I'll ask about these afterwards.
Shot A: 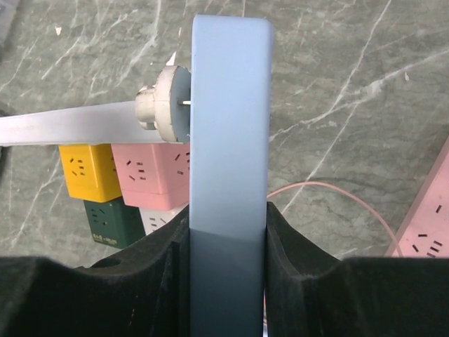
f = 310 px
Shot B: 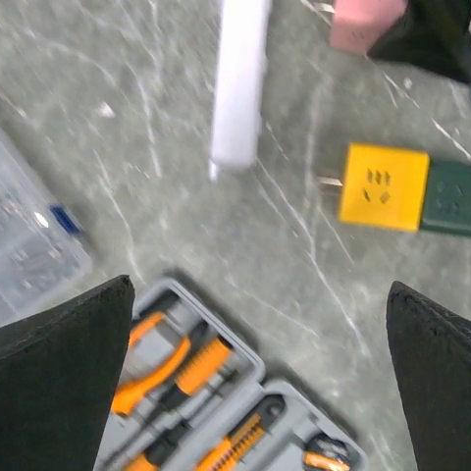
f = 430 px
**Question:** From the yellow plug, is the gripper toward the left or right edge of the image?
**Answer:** Left

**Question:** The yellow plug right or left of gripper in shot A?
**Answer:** Left

